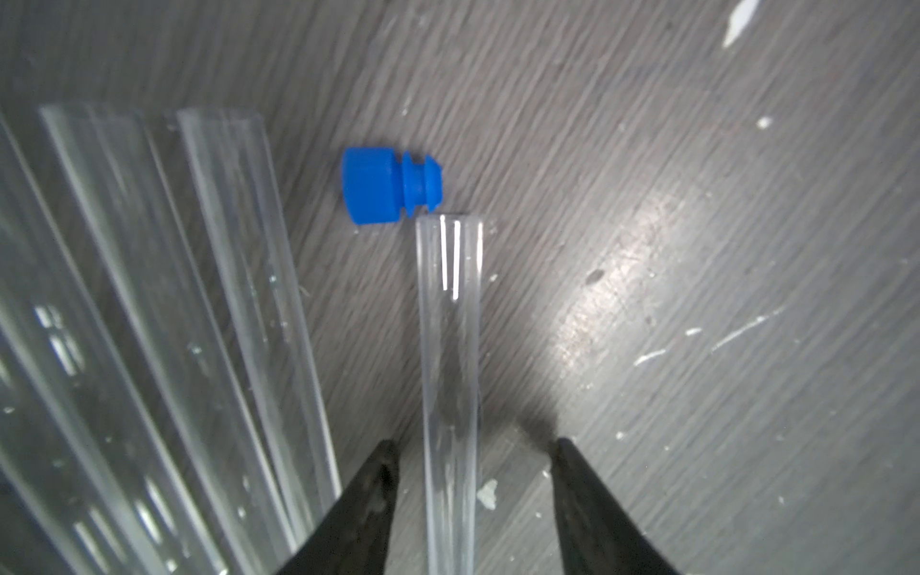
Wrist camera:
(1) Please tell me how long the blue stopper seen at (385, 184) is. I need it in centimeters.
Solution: Around 2.1 centimeters long.
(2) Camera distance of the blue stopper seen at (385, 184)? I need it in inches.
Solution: About 2.7 inches.
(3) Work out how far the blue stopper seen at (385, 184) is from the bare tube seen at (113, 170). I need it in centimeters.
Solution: That's roughly 7.1 centimeters.
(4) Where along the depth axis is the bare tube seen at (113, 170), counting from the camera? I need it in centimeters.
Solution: I'd estimate 7.9 centimeters.
